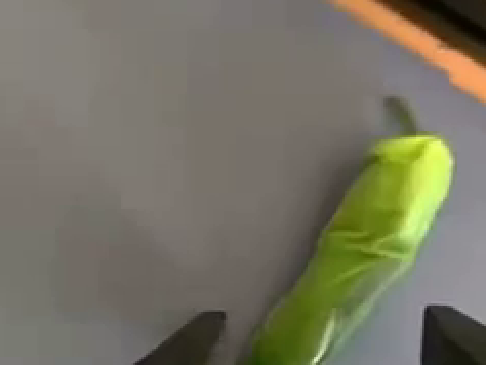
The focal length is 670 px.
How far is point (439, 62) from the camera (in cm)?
12.5
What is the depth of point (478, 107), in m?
0.130
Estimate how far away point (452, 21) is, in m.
0.117
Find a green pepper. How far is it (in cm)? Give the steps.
Pixel: (368, 245)
Opposite edges: (317, 244), (389, 284)
Span in pixels = √((389 − 317)² + (284 − 244)²) = 82 px
Real span ≈ 1.4 cm
Depth = focal length × real span ÷ span in pixels = 670 × 1.4 ÷ 82 = 11.4 cm
